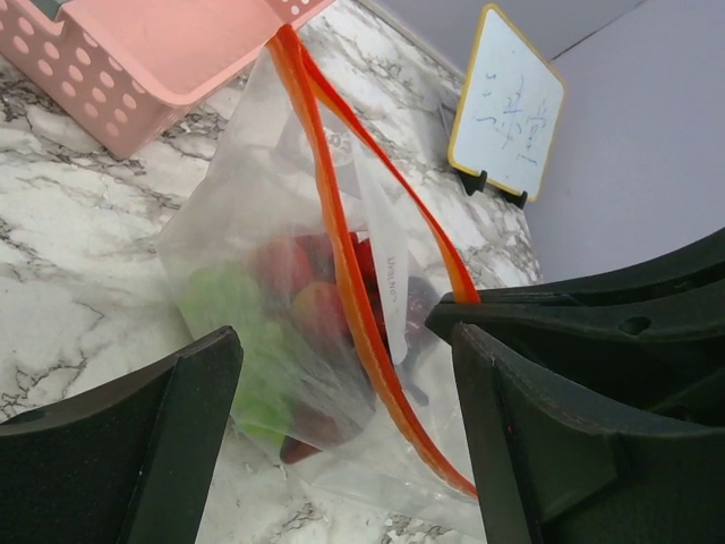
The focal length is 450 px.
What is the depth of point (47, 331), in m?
0.230
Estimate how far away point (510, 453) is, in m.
0.093
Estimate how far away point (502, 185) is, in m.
0.699
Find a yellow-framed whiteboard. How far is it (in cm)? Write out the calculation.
Location: (512, 96)
Endpoints: (490, 183), (526, 40)
Apparent span = √((526 − 490)² + (183 − 40)²) = 147 px
Real span ≈ 21.2 cm
Depth = focal length × real span ÷ apparent span = 450 × 21.2 ÷ 147 = 64.9 cm
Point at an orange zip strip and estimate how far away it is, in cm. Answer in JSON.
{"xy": [286, 48], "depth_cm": 13.0}
